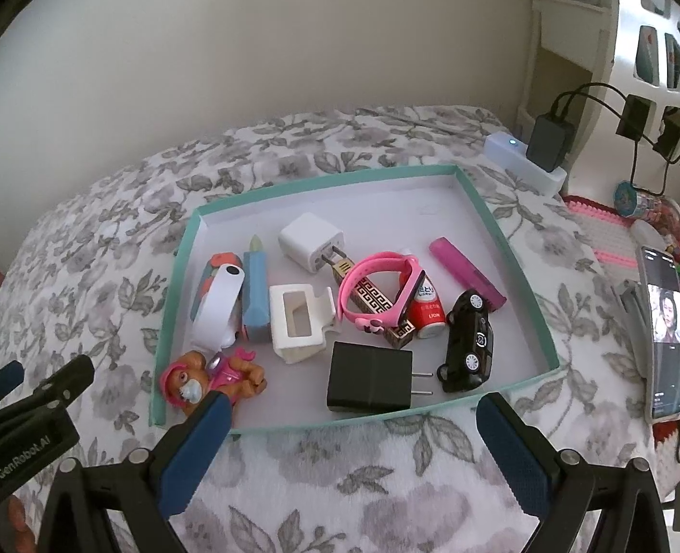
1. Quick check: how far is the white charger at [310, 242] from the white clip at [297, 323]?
7.3 cm
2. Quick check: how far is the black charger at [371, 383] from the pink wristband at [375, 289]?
6.7 cm
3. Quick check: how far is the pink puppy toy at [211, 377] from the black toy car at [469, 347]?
17.4 cm
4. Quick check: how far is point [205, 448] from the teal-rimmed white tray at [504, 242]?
25.0 cm
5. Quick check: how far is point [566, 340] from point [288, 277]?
24.9 cm
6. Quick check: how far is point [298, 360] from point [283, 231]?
11.2 cm
